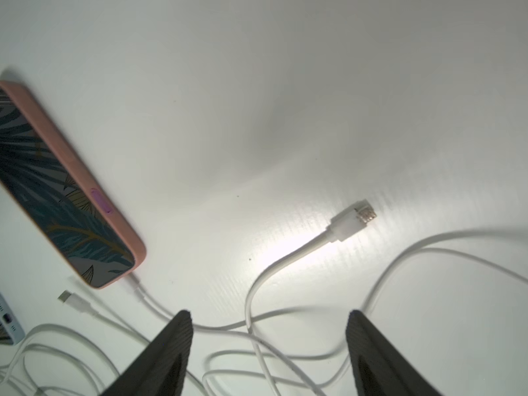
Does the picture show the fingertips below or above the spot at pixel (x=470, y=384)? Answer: above
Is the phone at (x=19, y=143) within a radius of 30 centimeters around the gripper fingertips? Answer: yes
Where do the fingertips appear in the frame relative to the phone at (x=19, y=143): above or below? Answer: below
